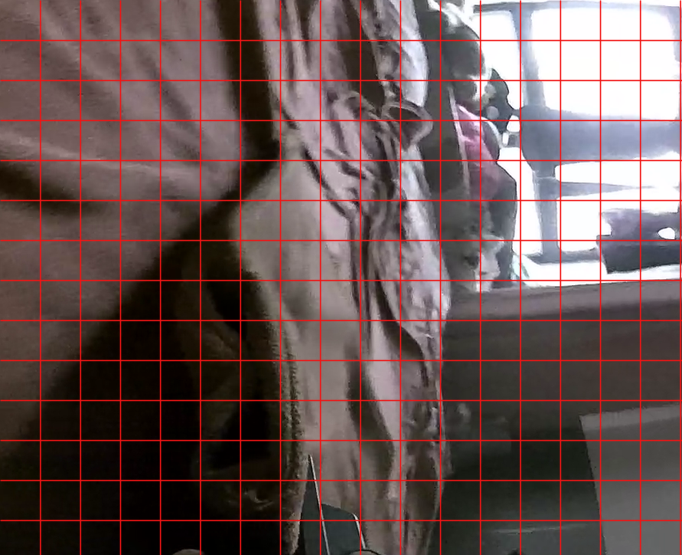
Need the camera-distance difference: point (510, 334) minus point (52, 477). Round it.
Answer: 1.79m
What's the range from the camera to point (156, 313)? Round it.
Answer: 0.17m
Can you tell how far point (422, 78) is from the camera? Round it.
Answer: 1.17m
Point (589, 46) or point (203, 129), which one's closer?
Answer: point (203, 129)
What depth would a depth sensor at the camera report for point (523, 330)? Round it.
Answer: 1.88m
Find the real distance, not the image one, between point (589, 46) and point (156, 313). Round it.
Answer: 2.43m
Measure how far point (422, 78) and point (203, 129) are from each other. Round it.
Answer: 1.09m
